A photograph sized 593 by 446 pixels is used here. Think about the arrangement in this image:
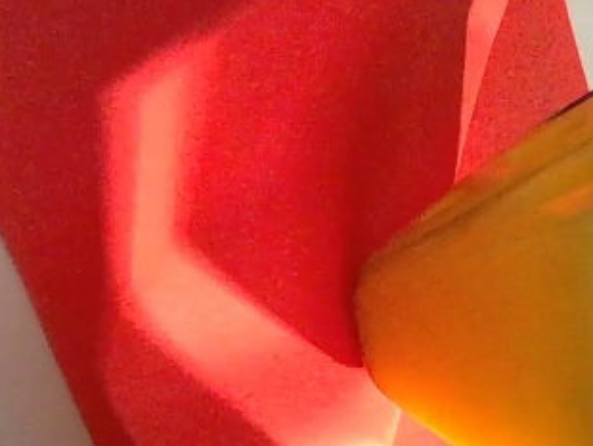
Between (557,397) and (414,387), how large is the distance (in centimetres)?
2.1

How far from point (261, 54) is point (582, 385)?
0.179 ft

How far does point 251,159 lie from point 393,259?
0.069 feet

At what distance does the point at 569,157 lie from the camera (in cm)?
7.7

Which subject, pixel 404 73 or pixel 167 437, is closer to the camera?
pixel 167 437

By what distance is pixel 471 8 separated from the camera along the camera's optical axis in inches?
4.50

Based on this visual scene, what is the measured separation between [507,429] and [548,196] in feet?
0.075

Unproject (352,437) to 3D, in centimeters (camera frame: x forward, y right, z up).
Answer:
(9.5, 0.7, -2.7)

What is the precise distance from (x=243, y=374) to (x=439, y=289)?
0.026m

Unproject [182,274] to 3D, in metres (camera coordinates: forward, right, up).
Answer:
(0.086, -0.013, -0.006)

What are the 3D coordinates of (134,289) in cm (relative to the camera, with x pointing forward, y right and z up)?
(8.3, -1.8, -0.7)

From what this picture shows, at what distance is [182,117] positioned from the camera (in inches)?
3.47

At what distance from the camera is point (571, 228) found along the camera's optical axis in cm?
6.1

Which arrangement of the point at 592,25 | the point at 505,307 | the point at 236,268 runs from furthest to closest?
1. the point at 592,25
2. the point at 236,268
3. the point at 505,307

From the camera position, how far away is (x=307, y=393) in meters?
0.092

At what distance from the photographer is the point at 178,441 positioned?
84 mm

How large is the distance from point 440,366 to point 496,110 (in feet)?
0.169

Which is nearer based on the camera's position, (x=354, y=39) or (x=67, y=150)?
(x=67, y=150)

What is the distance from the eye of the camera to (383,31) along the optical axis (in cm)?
10.4

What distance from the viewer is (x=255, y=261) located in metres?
0.090

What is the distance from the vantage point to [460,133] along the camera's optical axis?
4.38 inches

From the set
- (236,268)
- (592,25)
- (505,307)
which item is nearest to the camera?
(505,307)
